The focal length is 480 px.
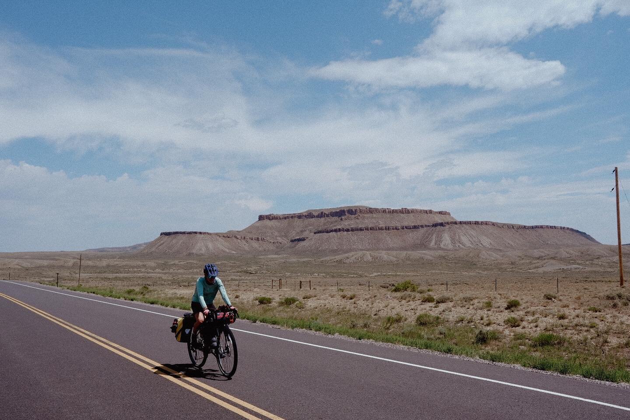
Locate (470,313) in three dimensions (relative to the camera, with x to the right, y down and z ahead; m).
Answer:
(6.97, 4.64, 21.48)

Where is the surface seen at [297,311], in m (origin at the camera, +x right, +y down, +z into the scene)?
(-0.88, 5.14, 24.41)

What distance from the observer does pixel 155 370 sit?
27.4 ft

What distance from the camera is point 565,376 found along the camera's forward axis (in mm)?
8820

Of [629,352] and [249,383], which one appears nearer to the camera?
[249,383]

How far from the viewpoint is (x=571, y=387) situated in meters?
7.64

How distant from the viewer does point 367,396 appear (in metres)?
6.79

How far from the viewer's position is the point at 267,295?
34062mm

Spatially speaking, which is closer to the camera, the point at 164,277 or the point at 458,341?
the point at 458,341

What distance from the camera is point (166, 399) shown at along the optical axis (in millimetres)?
6617

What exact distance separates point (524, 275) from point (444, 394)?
71.8 meters

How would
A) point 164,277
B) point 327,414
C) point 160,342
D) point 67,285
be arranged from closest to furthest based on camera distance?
point 327,414, point 160,342, point 67,285, point 164,277

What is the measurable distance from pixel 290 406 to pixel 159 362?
388 cm

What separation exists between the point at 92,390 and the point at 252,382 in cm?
234

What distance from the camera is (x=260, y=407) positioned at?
620 centimetres

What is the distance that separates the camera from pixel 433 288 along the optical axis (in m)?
42.5

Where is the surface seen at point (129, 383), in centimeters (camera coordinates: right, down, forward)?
(-288, 270, 748)

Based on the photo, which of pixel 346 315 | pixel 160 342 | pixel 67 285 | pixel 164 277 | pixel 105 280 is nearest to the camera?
pixel 160 342

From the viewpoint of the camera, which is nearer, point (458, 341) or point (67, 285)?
point (458, 341)

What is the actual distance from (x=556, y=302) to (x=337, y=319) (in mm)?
12154

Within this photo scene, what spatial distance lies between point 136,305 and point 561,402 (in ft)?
67.4

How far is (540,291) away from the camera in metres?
34.9

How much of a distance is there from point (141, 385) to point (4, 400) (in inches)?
69.8
